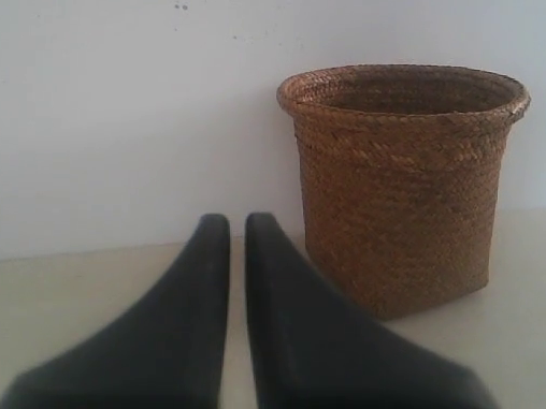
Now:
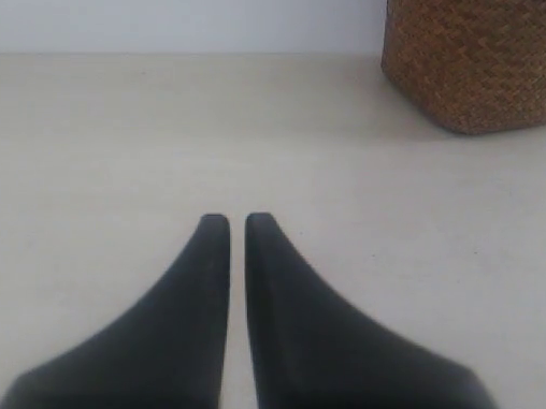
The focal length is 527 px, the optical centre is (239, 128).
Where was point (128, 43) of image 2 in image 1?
[64, 245]
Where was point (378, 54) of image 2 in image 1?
[303, 234]
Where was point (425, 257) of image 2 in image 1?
out of view
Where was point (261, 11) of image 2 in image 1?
[192, 205]
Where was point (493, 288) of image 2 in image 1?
out of view
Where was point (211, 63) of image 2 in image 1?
[146, 259]
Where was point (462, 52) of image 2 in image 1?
[368, 246]
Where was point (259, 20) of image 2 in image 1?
[190, 213]
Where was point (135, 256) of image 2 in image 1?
out of view
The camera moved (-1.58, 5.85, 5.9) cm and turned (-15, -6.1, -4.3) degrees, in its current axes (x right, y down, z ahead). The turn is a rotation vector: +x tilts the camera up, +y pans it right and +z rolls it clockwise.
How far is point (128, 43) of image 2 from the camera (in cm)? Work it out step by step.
Match in image 1: (64, 245)
Lens distortion: small
Without the rotation = (64, 245) rotated by (15, 6.1, 4.3) degrees = (125, 93)
Disparity in y = 93 - 43 = 50 px
Pixels from centre = 93 - 128 = -35 px
Depth = (focal length × move down - pixels from centre × move ahead) / disparity = (527 × 5.85 - (-35) × 5.9) / 50 = (3082.95 - (-206.5)) / 50 = 3289.45 / 50 = 65.8 cm
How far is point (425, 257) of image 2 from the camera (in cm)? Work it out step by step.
Match in image 1: out of view, so can't triangulate
Estimated depth ≈ 37.8 cm
